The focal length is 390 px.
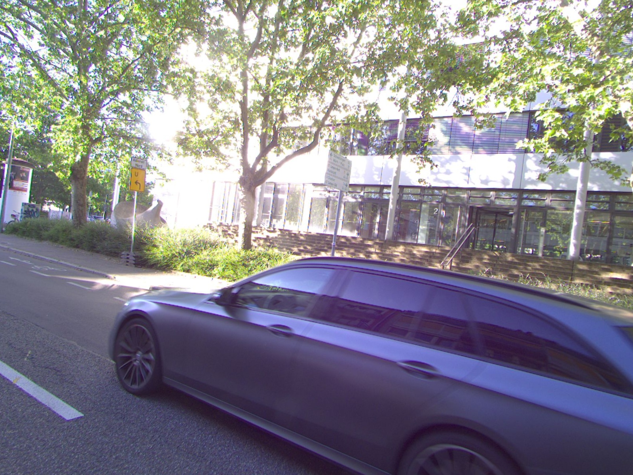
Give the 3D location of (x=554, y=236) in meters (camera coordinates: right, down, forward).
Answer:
(29.74, -0.16, 47.93)

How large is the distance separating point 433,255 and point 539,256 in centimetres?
518

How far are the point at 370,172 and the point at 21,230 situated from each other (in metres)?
18.2

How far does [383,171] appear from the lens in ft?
75.5

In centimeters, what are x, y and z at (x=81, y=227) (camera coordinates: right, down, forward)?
(-1032, -42, 1752)

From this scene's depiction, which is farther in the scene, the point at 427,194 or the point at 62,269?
the point at 427,194

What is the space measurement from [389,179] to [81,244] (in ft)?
51.4

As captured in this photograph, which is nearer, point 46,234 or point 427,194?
point 46,234

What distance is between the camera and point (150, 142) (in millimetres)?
17727

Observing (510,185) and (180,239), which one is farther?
(510,185)

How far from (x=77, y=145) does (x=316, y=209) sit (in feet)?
45.4

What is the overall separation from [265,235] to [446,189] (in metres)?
10.1

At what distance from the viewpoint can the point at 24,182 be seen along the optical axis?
25161mm

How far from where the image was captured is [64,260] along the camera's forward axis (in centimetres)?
1311

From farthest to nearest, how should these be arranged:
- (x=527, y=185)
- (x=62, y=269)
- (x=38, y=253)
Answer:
(x=527, y=185), (x=38, y=253), (x=62, y=269)

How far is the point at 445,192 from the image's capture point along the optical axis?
2109 cm

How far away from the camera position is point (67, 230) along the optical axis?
16897 mm

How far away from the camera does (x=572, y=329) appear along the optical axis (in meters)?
1.96

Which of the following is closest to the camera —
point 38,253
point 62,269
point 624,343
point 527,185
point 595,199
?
point 624,343

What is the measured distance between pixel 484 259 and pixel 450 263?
1.31 metres

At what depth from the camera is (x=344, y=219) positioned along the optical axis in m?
29.1

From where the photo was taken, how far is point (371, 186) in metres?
23.6

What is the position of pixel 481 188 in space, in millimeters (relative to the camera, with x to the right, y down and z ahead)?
(8593, -2436, 20112)
